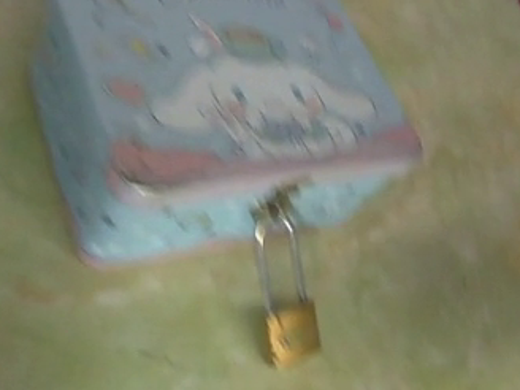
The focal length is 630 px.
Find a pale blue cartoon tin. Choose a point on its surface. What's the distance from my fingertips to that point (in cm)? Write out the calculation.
Where the fingertips would meet: pixel (240, 372), depth ≈ 9.5 cm
Pale blue cartoon tin: pixel (195, 94), depth ≈ 27.9 cm
Ahead = object depth − fingertip depth = 27.9 − 9.5 = 18.4 cm
Right of the fingertips ≈ -1.8 cm
Down from the fingertips ≈ -6.7 cm
Total distance = √(ahead² + right² + down²) = √(18.4² + (-1.8)² + (-6.7)²) = 19.7 cm
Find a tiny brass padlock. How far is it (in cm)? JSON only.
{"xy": [290, 324], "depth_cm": 30.1}
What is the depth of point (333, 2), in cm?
37.0
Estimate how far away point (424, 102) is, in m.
0.494
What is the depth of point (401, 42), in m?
0.531
